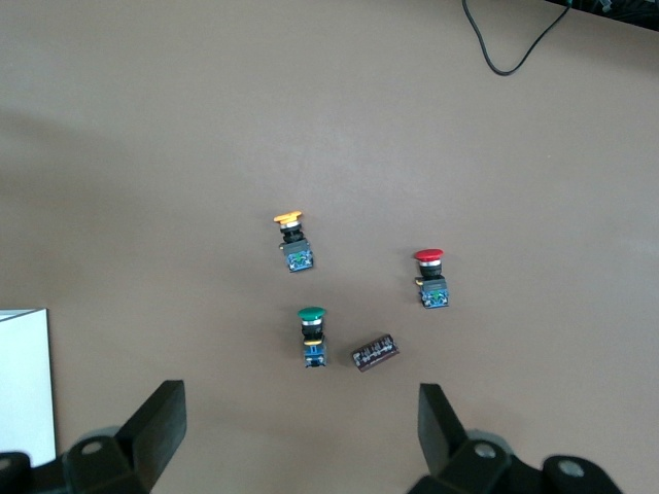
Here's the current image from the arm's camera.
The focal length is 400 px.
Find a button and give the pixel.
column 313, row 336

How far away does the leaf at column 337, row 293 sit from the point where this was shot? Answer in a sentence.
I can't tell, because I don't see any leaf.

